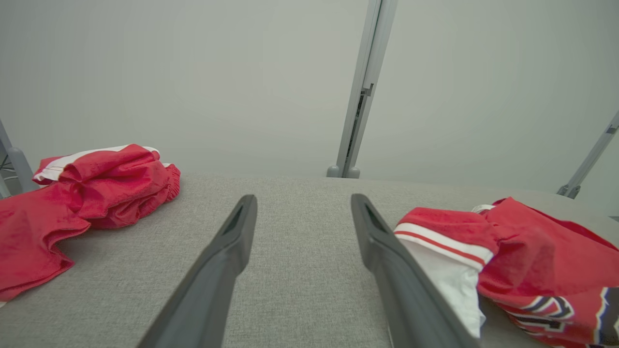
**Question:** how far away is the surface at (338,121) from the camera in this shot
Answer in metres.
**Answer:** 0.715

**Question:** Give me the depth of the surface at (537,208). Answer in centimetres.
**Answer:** 44.2

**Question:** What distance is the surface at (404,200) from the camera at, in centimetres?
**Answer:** 38.8

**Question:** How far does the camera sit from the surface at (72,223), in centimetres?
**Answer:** 19.7

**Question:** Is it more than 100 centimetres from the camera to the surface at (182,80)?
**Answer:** no

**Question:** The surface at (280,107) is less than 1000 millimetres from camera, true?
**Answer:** yes

